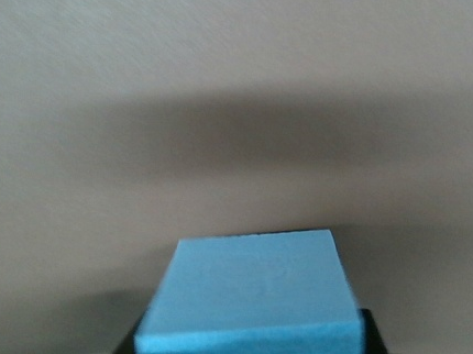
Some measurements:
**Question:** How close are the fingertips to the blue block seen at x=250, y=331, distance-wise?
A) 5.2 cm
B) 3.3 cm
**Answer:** A)

